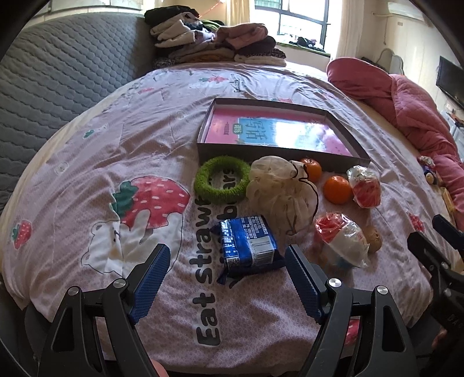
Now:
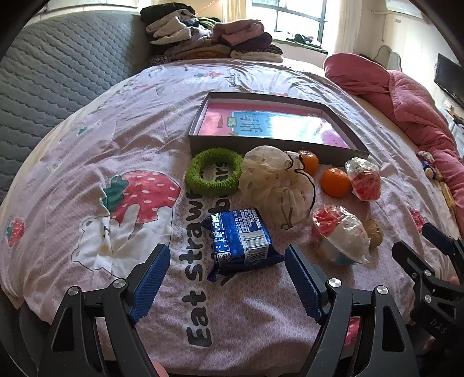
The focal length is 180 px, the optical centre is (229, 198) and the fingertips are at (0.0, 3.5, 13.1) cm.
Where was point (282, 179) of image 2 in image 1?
[287, 188]
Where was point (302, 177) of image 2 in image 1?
[305, 186]
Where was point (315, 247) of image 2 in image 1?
[317, 252]
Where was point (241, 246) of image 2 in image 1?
[249, 251]
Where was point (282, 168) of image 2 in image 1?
[288, 177]
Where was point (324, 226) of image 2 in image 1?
[326, 233]
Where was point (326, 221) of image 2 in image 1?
[328, 228]
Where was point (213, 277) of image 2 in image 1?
[223, 280]
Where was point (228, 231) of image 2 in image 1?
[237, 237]
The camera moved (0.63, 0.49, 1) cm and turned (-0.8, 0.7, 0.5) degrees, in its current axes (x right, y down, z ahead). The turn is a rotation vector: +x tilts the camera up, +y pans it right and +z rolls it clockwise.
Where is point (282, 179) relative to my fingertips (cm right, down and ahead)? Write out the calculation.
Match in image 1: (287, 188)
Lens distortion: small
Without the rotation = (287, 188) rotated by (0.8, -0.7, -0.5) degrees = (285, 185)
Disparity in y = 185 - 179 = 6 px, too small to triangulate
Estimated depth ≈ 17.4 cm
Right of the camera ≈ 5.4 cm
Down from the camera ≈ -1.9 cm
Offset = (right, down, depth) - fingertips = (5.4, -1.9, 17.4) - (0.0, 3.5, 13.1) = (5.4, -5.4, 4.3) cm
Between the fingers? no
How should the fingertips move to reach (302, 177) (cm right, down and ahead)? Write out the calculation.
Match in image 1: (305, 186)
Lens distortion: small
Without the rotation = (305, 186) rotated by (0.8, -0.7, -0.5) degrees = (302, 183)
Disparity in y = 183 - 177 = 6 px, too small to triangulate
Estimated depth ≈ 17.6 cm
Right of the camera ≈ 7.6 cm
Down from the camera ≈ -2.2 cm
Offset = (right, down, depth) - fingertips = (7.6, -2.2, 17.6) - (0.0, 3.5, 13.1) = (7.6, -5.7, 4.5) cm
Between the fingers? no
